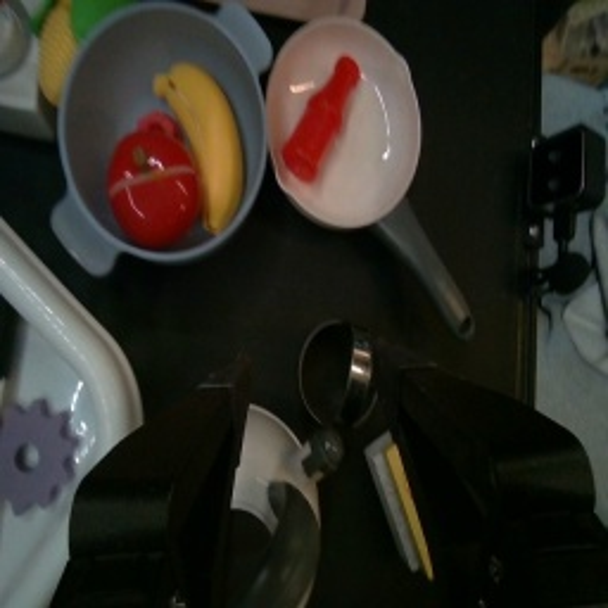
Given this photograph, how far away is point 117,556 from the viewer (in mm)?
68

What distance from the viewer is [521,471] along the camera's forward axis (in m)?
0.071

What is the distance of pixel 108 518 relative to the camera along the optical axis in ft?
0.225

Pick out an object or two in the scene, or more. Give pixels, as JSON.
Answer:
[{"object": "kettle", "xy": [281, 504]}, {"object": "red pepper", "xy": [321, 119]}, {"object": "cookie cutter", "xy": [29, 452]}, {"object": "white basket", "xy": [62, 333]}, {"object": "small black worktop", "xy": [511, 214]}, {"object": "pale pan", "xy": [388, 91]}]

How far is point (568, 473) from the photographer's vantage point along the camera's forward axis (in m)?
0.072
